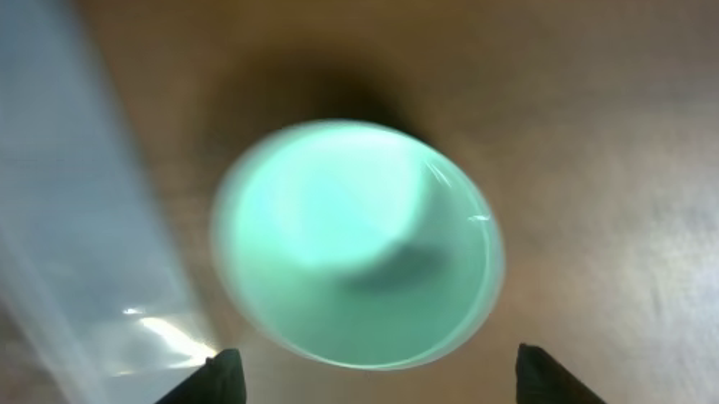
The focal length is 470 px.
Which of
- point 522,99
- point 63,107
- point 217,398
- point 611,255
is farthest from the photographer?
point 63,107

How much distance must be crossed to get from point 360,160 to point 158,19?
11.6cm

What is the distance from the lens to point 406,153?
224 mm

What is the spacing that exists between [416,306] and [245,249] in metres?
0.090

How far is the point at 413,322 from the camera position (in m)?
0.229

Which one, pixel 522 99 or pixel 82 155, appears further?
pixel 82 155

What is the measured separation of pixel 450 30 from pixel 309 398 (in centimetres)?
23.7

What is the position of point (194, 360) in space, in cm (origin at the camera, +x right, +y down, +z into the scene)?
(-10.7, 10.3, 30.6)

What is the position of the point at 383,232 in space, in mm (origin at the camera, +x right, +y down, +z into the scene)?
(13, 16, 244)

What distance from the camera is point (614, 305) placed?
23.9cm

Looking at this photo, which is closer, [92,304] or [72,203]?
[72,203]

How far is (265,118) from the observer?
0.761 feet

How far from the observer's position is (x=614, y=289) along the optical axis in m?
0.236

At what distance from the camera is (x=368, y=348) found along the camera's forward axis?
227 mm

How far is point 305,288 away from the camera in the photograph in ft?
0.817

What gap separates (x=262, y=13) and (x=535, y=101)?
0.425 feet

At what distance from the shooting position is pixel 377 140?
8.80 inches

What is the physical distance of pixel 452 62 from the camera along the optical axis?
0.678 feet

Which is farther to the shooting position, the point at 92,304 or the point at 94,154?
the point at 92,304

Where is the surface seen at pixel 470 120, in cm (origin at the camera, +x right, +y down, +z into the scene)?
(5.2, -3.8, 21.5)

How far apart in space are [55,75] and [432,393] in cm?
27.5

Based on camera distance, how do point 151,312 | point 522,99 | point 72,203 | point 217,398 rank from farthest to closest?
1. point 151,312
2. point 72,203
3. point 522,99
4. point 217,398

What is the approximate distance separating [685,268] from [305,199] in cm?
19.2
